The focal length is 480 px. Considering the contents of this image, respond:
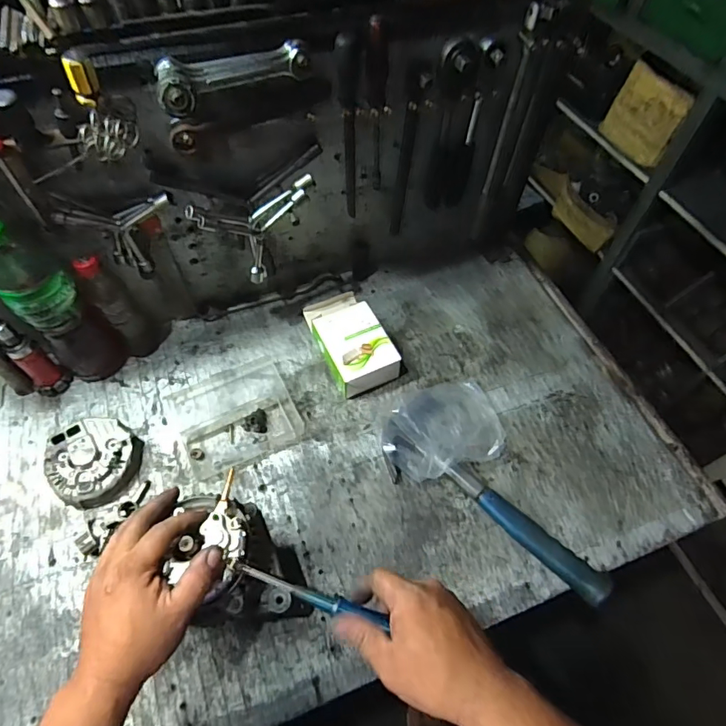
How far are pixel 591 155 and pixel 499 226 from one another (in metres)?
0.909

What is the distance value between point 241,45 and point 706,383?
1.484m

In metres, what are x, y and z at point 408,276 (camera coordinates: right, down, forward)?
(0.080, -0.154, 0.859)

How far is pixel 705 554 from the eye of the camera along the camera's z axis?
4.373 ft

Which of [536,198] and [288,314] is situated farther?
[536,198]

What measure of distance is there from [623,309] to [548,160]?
647mm

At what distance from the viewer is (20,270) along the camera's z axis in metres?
0.584

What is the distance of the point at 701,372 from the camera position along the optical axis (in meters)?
1.387

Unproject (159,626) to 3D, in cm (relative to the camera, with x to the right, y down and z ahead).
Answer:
(-17.0, 22.0, 40.3)

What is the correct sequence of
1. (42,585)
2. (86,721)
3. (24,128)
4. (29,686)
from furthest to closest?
(42,585) → (29,686) → (24,128) → (86,721)

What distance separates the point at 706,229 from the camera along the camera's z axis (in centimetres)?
139.1

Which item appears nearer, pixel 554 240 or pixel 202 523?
pixel 202 523

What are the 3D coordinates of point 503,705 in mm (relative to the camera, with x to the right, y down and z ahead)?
(103, 250, 353)

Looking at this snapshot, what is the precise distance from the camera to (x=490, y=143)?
2.312 ft

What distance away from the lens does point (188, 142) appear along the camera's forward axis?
0.544 m

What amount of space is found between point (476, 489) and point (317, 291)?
1.385 feet

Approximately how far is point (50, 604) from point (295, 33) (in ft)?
2.309

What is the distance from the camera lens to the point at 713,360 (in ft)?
4.412

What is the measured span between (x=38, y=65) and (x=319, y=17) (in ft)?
0.917

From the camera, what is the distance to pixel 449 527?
623 millimetres

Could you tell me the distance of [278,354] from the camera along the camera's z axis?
76.2cm

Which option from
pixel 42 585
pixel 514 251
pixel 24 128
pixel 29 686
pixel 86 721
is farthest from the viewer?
pixel 514 251

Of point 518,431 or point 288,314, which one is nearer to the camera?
point 518,431
